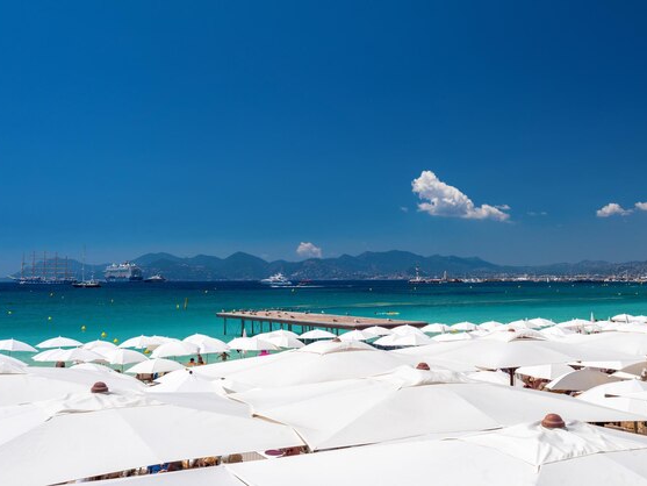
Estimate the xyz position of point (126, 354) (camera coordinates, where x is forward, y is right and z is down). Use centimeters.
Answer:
(1734, -596, 335)

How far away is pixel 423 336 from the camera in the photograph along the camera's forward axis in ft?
62.2

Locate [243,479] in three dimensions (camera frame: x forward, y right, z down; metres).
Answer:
(3.31, -0.46, 1.37)

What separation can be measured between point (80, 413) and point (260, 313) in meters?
35.1

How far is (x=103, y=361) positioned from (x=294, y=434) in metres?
14.1

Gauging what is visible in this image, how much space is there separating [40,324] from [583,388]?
43.4 metres

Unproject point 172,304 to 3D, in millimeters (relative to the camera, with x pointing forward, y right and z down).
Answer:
(72803, -19164, 7758)

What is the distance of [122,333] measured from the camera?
131ft

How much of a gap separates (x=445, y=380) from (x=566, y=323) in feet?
67.8

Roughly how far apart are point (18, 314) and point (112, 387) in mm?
57364

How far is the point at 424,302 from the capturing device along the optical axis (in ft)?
242

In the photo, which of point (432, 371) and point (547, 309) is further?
point (547, 309)

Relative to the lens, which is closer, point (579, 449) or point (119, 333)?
point (579, 449)

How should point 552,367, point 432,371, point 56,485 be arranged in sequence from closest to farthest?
1. point 56,485
2. point 432,371
3. point 552,367

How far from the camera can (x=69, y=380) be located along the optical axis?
770cm

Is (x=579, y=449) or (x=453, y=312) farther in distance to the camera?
(x=453, y=312)

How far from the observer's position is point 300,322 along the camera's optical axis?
34076 millimetres

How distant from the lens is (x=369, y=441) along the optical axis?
4547 mm

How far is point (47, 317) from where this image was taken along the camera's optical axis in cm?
5157

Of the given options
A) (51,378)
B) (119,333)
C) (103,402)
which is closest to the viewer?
(103,402)

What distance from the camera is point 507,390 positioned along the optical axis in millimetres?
5733

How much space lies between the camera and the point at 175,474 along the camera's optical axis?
3522 mm

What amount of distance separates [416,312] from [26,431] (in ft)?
177
